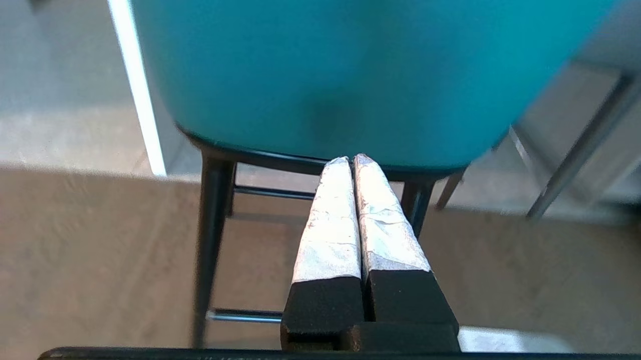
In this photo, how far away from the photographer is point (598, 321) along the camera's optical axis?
896 mm

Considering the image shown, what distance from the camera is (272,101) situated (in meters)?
0.268

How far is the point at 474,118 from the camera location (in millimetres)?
285

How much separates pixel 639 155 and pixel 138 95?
1.512 m

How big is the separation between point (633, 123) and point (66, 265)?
1708 mm

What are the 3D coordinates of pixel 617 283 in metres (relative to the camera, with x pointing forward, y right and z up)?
(1.006, 0.930, -0.312)

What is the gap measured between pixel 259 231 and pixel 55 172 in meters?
0.640

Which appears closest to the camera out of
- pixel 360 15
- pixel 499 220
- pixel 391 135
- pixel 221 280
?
pixel 360 15

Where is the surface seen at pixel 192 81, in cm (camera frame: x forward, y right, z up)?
(26.1, -10.3, 8.3)

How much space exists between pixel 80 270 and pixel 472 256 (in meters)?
1.067

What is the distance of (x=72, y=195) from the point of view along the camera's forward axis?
920mm

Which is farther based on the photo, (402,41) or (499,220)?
(499,220)

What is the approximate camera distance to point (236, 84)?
258mm

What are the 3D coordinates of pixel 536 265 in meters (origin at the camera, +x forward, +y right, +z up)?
(1.007, 0.675, -0.255)

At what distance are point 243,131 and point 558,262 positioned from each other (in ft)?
3.770

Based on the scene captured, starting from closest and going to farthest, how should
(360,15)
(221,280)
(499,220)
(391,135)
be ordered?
(360,15)
(391,135)
(221,280)
(499,220)

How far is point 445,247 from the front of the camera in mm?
1006

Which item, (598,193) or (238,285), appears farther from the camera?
(598,193)

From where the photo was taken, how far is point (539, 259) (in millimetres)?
1025

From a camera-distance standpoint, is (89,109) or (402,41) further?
(89,109)

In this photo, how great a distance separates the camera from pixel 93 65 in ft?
4.723

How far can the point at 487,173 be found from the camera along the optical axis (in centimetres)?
129.6

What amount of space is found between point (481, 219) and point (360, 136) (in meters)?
0.978
